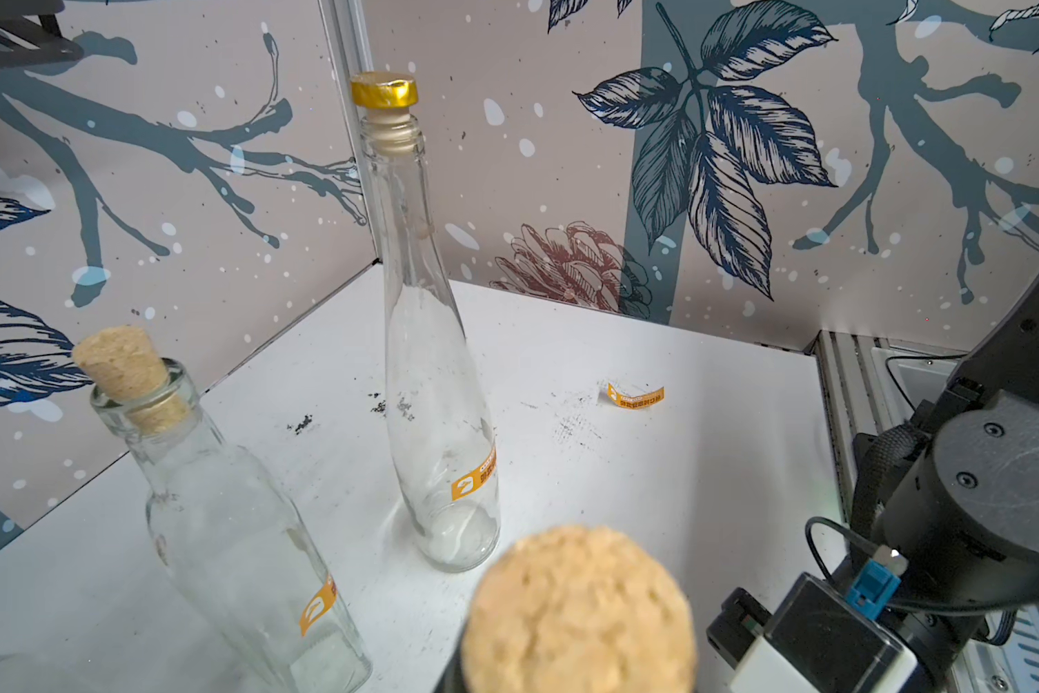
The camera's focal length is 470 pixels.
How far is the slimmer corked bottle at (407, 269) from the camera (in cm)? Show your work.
True size ≈ 33.2 cm
Endpoints: (368, 72), (468, 569)
Apparent size = √((468 − 368)² + (569 − 72)²) = 507 px
Distance = focal length × true size ÷ apparent size = 470 × 33.2 ÷ 507 = 30.8 cm
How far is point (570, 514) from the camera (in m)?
0.45
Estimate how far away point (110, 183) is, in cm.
45.7
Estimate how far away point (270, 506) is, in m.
0.22
